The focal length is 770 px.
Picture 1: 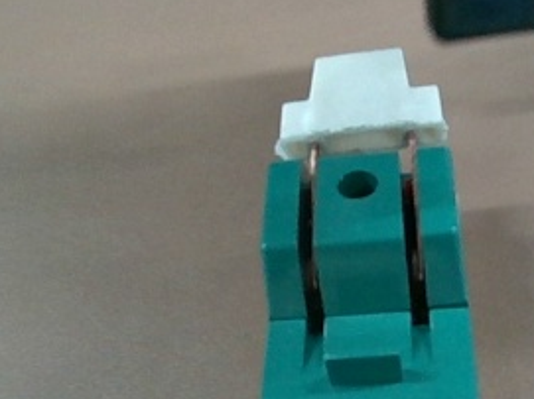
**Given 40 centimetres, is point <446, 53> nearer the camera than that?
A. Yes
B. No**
A

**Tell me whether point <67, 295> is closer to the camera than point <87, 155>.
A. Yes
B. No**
A

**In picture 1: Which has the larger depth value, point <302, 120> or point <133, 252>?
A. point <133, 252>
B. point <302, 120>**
A

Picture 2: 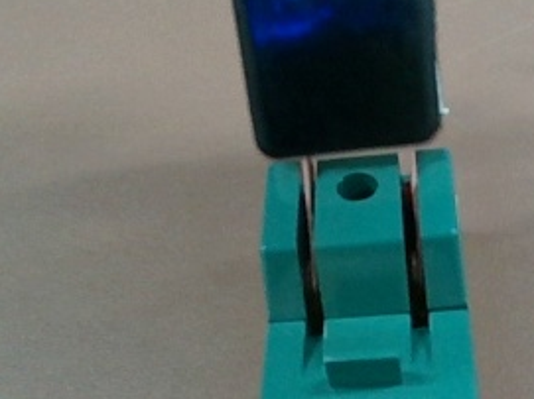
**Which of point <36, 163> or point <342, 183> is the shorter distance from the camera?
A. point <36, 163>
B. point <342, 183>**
B

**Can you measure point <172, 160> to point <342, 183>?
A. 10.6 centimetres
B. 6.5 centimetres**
A

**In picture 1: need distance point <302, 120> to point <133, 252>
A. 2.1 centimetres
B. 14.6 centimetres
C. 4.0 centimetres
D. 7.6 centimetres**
D

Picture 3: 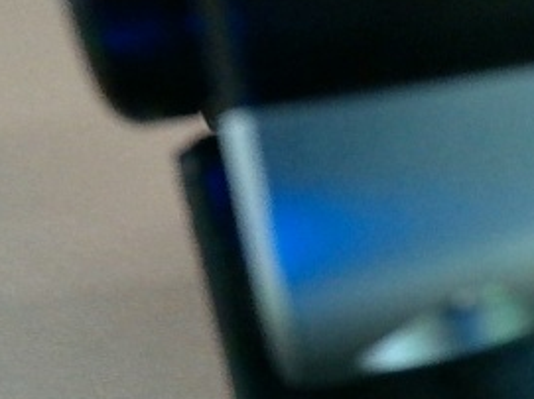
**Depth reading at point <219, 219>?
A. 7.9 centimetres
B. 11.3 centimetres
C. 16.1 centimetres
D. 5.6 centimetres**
A

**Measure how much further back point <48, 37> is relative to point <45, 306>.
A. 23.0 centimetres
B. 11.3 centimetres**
B

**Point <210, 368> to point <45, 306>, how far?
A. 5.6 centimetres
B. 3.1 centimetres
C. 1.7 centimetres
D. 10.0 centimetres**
A

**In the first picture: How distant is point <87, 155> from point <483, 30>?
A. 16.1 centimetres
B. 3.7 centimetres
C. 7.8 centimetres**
A

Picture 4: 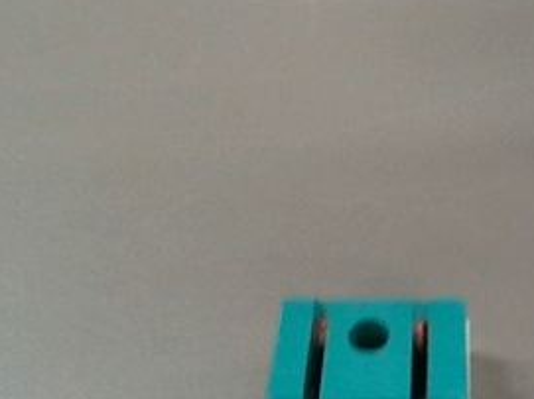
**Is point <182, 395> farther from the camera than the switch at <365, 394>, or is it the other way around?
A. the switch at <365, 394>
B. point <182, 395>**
B

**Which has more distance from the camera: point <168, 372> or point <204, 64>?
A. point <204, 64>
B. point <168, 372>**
A

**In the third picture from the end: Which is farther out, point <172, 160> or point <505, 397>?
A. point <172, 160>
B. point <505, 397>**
A

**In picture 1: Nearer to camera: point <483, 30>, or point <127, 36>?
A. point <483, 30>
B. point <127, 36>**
A

